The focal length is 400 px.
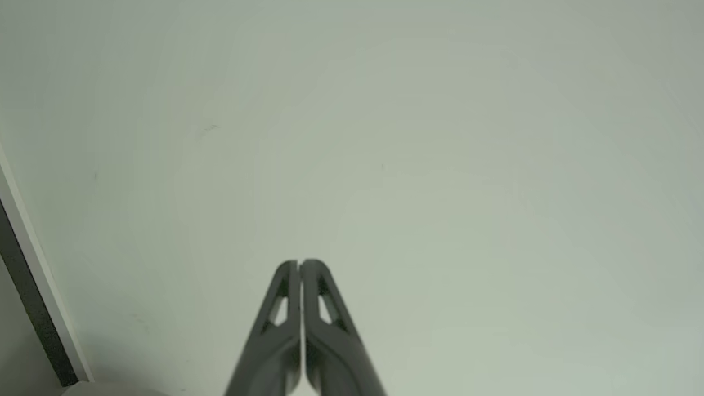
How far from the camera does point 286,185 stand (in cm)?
58.7

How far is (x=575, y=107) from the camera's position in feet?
1.907

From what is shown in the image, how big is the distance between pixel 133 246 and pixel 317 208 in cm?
30.7

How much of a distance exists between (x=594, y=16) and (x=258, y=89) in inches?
16.31

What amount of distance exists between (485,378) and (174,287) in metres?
0.628

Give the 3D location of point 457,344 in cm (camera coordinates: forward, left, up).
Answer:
(75.9, -19.8, -27.7)

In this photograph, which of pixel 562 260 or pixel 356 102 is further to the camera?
pixel 562 260

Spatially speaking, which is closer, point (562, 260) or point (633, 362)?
point (562, 260)

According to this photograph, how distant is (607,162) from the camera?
62.0 cm

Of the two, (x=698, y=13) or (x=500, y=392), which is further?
(x=500, y=392)

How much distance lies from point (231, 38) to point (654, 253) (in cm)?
71.7

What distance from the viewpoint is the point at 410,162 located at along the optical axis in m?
0.593

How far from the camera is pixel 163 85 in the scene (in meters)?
0.506

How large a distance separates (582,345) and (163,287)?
773 mm

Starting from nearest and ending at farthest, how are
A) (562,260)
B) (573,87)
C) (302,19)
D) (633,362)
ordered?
(302,19) < (573,87) < (562,260) < (633,362)

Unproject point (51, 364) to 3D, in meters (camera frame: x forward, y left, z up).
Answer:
(0.688, 0.602, -0.333)

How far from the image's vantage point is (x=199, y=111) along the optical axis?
0.526 metres

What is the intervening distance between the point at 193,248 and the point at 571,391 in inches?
31.43

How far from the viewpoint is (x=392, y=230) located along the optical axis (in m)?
0.639

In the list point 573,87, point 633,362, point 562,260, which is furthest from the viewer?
point 633,362

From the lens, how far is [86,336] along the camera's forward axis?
673 millimetres

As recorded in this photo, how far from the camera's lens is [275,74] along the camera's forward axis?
0.519m

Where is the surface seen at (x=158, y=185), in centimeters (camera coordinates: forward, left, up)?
(56.3, 28.6, 2.0)
